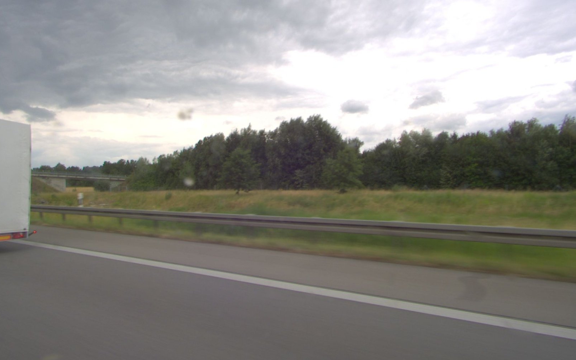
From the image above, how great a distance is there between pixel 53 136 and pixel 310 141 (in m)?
64.2

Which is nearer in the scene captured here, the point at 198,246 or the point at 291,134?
the point at 198,246

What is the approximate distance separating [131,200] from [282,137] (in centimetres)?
3145

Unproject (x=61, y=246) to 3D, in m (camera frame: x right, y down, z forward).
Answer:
(-5.85, 1.65, 8.76)

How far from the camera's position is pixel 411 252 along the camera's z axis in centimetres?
881

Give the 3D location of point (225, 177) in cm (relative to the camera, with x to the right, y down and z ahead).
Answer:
(-851, -37, 4718)

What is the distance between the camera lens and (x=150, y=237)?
10.4 m

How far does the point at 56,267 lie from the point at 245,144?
237 ft

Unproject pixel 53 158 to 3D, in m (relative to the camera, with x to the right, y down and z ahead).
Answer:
(-5.40, -0.47, 7.84)

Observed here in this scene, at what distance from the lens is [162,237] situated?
1050 cm

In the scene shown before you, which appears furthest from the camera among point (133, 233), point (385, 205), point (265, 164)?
point (265, 164)

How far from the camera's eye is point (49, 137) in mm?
7786

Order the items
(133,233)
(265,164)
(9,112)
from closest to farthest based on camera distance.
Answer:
(9,112) → (133,233) → (265,164)

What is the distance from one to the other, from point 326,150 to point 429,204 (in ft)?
111

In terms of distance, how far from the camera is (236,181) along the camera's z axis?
152 ft

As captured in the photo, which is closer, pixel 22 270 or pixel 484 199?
pixel 22 270

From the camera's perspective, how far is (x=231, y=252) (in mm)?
8170

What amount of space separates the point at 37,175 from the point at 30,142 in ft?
2.30

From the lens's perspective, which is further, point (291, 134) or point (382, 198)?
point (291, 134)

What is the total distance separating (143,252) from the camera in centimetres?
798

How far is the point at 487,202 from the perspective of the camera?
38.4 metres

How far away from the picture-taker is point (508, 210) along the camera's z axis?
118 feet

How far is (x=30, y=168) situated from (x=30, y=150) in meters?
0.38
